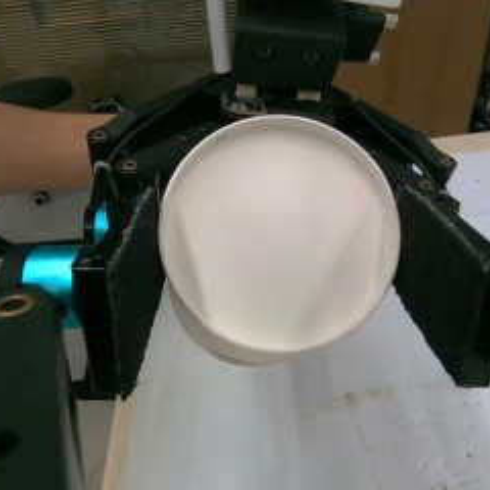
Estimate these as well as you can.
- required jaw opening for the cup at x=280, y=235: 2.1 in
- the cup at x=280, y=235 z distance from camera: 4.0 in
